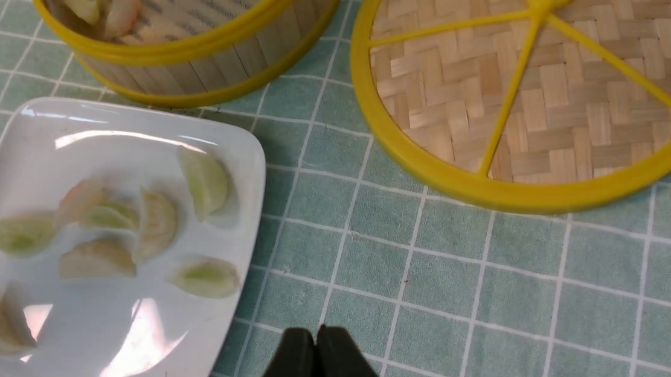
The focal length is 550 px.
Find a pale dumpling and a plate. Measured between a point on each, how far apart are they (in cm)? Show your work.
Pale dumpling: at (98, 258), depth ≈ 40.4 cm
Plate: at (111, 376), depth ≈ 38.7 cm
Gap across the image ≈ 8.3 cm
Depth gap = 40.4 − 38.7 = 1.7 cm
Distance = √(gap across the image² + depth gap²) = √(8.3² + 1.7²) = 8.5 cm
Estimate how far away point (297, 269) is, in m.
0.385
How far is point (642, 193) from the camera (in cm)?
35.4
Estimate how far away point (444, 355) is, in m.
0.345
